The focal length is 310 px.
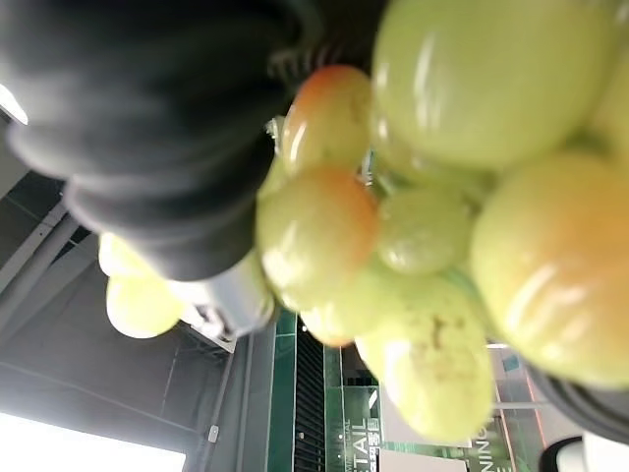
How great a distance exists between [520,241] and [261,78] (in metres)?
0.07

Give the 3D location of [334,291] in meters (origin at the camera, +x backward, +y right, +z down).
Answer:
(-0.072, 0.008, 0.010)

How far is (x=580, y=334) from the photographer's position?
6.2 centimetres

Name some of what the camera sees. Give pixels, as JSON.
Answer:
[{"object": "grapes", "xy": [491, 98]}]

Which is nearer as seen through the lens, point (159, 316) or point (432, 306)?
point (432, 306)

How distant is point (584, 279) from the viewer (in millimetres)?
61

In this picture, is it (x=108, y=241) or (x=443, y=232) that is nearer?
(x=443, y=232)

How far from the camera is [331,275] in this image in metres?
0.07

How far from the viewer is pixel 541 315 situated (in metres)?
0.06

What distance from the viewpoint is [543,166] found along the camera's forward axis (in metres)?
0.07

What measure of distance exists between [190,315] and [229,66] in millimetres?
66

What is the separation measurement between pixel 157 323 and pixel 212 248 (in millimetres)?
47

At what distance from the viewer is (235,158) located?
72 mm

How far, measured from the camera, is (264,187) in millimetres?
81

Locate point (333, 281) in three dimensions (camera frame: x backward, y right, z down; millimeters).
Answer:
(-70, 8, 7)

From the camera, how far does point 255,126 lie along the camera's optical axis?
2.82 inches
